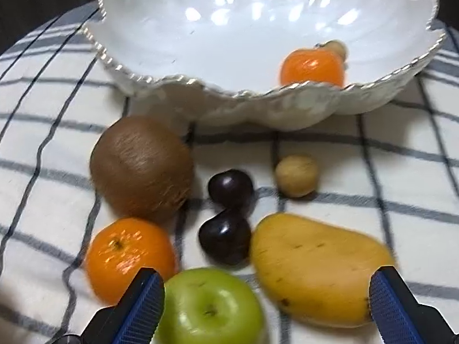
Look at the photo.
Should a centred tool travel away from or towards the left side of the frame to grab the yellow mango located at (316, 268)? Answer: Away from.
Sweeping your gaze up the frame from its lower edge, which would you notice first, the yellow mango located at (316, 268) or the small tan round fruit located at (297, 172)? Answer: The yellow mango.
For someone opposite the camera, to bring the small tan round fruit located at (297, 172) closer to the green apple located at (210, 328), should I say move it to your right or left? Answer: Right.
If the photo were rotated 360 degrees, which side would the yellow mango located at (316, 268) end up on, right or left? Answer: Right.
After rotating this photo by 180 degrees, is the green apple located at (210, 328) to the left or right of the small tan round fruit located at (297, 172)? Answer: Right.
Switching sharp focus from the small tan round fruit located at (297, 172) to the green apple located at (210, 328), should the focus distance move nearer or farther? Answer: Nearer.
